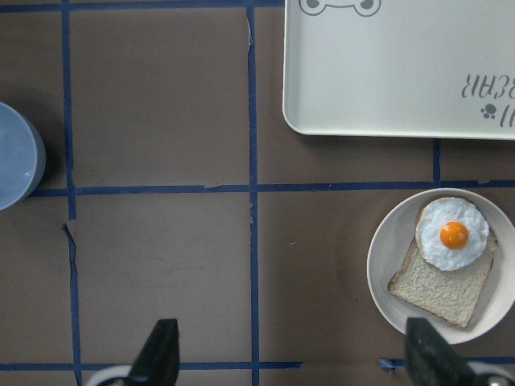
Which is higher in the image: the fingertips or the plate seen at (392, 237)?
the plate seen at (392, 237)
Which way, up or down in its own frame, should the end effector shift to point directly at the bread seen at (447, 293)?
down
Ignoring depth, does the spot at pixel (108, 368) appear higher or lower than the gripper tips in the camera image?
lower
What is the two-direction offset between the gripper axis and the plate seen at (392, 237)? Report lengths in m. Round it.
right: 0.16; down: 0.03
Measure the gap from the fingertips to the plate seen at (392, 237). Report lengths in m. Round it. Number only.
0.36
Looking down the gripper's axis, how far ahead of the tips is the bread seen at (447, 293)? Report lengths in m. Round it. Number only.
0.31
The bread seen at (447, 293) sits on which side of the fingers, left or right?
right
